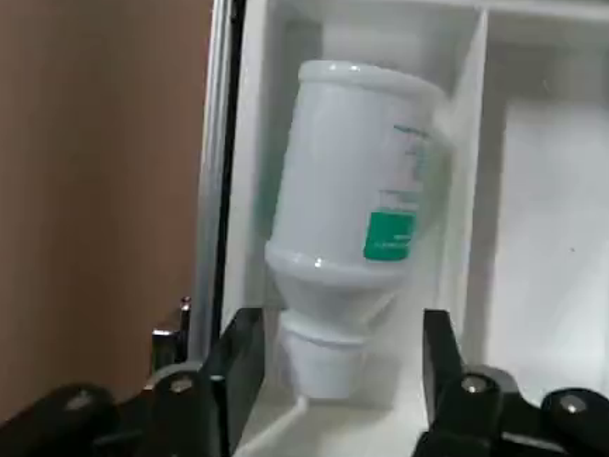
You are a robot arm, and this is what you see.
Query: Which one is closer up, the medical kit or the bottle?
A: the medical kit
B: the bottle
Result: B: the bottle
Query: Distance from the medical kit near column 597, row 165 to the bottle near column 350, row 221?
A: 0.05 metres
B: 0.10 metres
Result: B: 0.10 metres
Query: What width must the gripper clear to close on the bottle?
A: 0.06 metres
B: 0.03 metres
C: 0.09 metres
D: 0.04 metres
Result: D: 0.04 metres
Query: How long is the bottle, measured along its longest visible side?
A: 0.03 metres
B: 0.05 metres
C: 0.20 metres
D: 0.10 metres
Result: D: 0.10 metres
